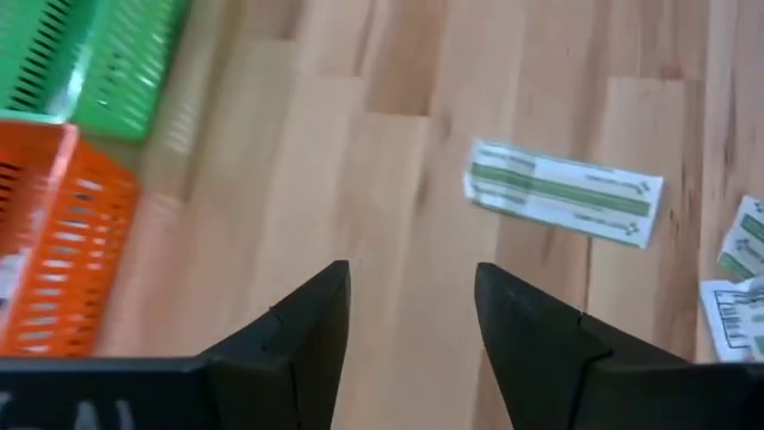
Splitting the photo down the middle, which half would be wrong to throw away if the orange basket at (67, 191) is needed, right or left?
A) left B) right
A
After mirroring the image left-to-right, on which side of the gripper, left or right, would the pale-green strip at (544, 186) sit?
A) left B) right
A
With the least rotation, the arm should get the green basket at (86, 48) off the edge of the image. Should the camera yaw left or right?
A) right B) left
A
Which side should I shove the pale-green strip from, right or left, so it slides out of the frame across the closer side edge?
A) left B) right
A
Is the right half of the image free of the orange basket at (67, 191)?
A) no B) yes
B
